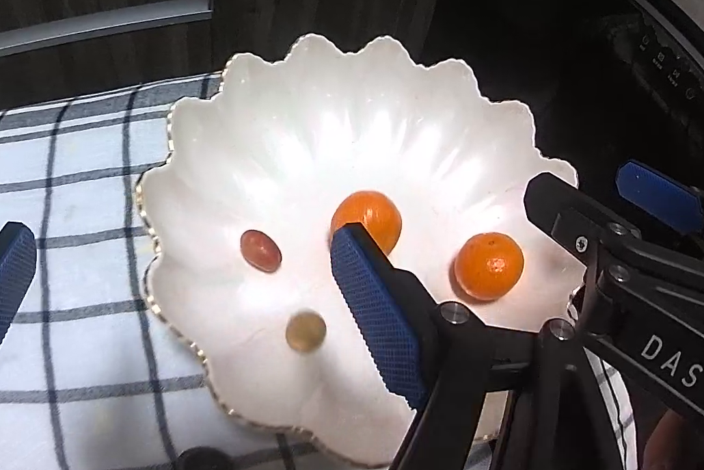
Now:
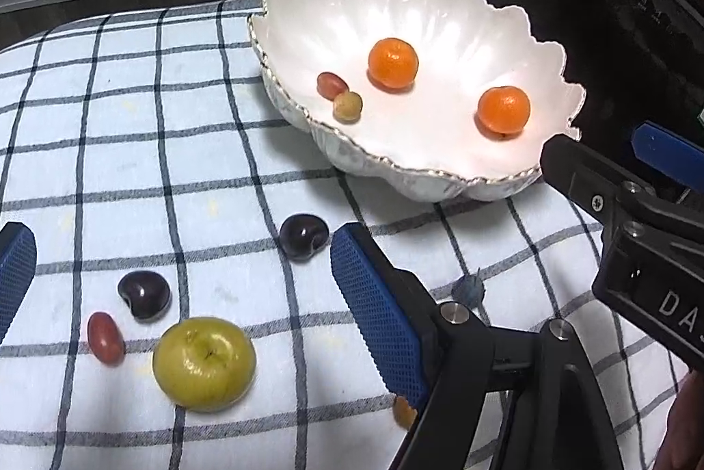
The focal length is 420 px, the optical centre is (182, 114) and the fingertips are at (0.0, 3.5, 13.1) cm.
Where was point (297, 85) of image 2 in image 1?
[207, 252]
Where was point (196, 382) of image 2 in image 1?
out of view
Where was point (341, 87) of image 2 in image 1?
[271, 255]
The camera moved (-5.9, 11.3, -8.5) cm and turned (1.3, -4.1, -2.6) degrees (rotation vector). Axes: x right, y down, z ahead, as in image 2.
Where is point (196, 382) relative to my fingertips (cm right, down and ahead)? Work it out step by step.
Same point in image 1: out of view, so can't triangulate
Estimated depth ≈ 15.5 cm
Right of the camera ≈ 0.6 cm
Down from the camera ≈ 11.6 cm
Offset = (right, down, depth) − fingertips = (0.6, 11.6, 15.5) − (0.0, 3.5, 13.1) = (0.6, 8.1, 2.4) cm
If I closed now, would that point be between the fingertips? no
